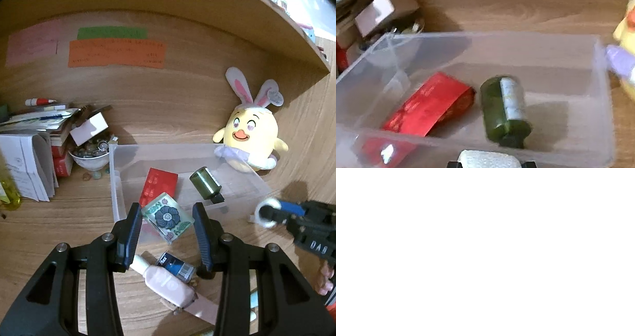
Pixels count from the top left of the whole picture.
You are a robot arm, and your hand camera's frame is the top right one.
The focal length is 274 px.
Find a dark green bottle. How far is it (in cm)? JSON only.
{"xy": [507, 111], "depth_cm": 23.0}
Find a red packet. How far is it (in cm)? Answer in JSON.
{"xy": [427, 107], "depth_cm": 28.6}
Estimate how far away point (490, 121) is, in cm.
23.4
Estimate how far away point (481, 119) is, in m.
0.295
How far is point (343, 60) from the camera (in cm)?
37.8
